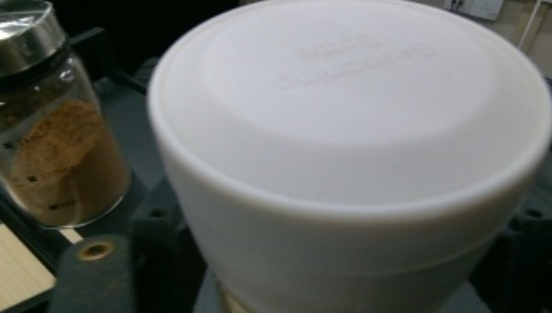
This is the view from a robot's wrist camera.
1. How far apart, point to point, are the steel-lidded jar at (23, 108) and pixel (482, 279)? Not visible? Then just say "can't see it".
17.6 centimeters
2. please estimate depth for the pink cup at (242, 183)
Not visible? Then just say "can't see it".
can't see it
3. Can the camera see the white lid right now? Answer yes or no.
yes
